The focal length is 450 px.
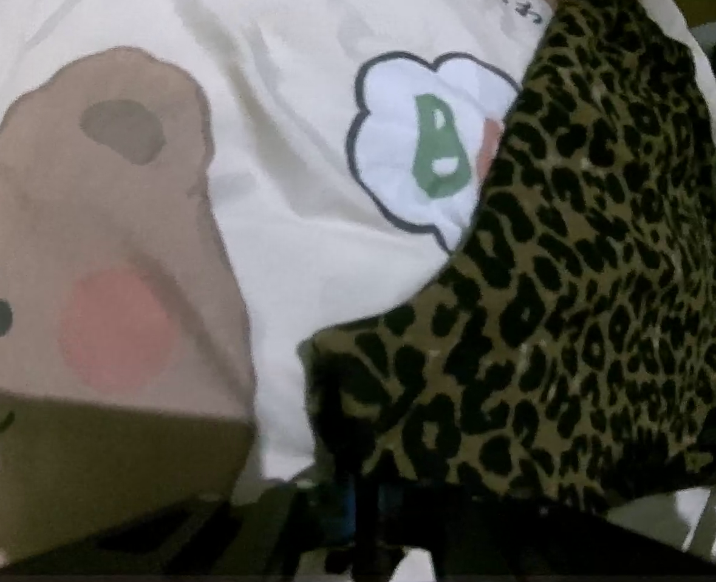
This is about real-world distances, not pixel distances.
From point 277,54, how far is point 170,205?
0.072 meters

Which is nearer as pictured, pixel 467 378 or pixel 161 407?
pixel 161 407

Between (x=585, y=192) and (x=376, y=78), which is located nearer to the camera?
(x=376, y=78)

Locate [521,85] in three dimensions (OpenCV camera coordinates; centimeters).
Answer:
(8.7, -11.4, 21.8)

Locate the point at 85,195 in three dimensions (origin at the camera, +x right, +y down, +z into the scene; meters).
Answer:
(-0.084, -0.033, 0.122)

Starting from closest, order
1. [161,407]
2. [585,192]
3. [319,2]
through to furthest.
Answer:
1. [161,407]
2. [319,2]
3. [585,192]

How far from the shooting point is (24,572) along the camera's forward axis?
4.9cm

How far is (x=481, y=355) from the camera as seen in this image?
0.175 m

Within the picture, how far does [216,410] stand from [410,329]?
0.074 metres

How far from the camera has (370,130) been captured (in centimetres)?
17.1

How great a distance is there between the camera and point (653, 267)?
9.26 inches

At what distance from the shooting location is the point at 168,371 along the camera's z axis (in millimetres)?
130

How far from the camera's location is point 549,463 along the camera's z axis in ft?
0.615

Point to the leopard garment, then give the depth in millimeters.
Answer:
(578, 294), 200 millimeters

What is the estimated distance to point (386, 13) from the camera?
182 mm

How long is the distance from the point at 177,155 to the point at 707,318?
1.247ft

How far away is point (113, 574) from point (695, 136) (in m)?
0.442

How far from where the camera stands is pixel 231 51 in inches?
5.80
